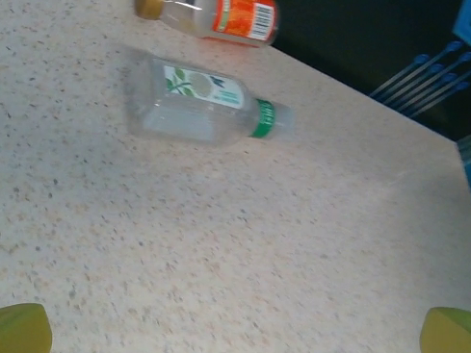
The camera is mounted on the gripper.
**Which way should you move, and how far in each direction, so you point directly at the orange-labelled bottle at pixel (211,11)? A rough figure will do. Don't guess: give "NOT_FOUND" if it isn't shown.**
left 26 mm and up 61 mm

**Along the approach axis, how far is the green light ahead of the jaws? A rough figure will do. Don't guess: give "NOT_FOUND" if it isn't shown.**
NOT_FOUND

